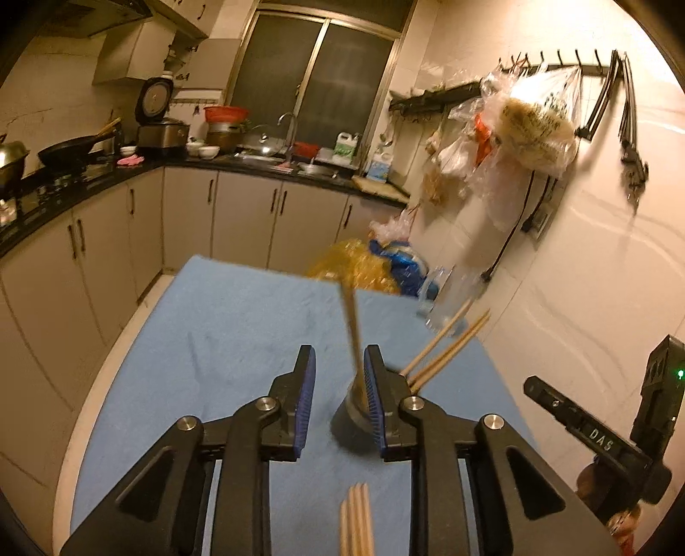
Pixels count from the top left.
How much distance separates the camera from the spot at (235, 199)?
Options: 0.28m | 2.80m | 1.30m | 0.61m
=> 1.30m
Depth ordering question: the spot at (448, 309) in front of the spot at (235, 118) relative to the camera?
Options: Yes | No
=> Yes
What's the distance to the spot at (377, 152) from the camera position?
Options: 2.68m | 1.00m | 1.64m
=> 1.64m
In terms of depth, which comes first from the camera: the spot at (555, 231) or the spot at (200, 235)?
Options: the spot at (555, 231) | the spot at (200, 235)
=> the spot at (555, 231)
What depth does the camera see the spot at (412, 148) at?
Options: 0.87m | 1.39m | 0.55m | 0.35m
=> 1.39m
